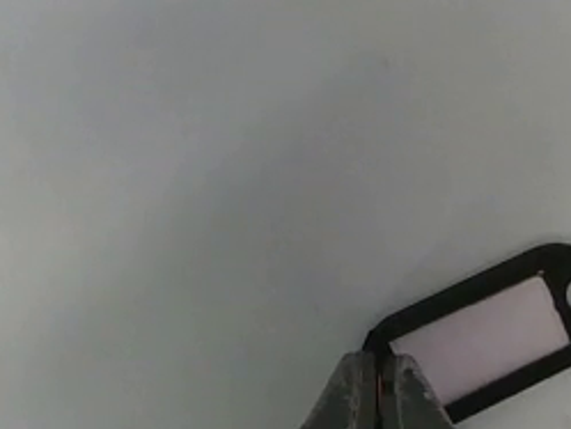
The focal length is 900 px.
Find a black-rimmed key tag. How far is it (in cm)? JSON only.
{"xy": [501, 331], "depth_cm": 15.8}
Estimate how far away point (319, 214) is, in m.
0.147
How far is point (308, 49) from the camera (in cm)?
14.4
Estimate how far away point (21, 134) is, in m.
0.134
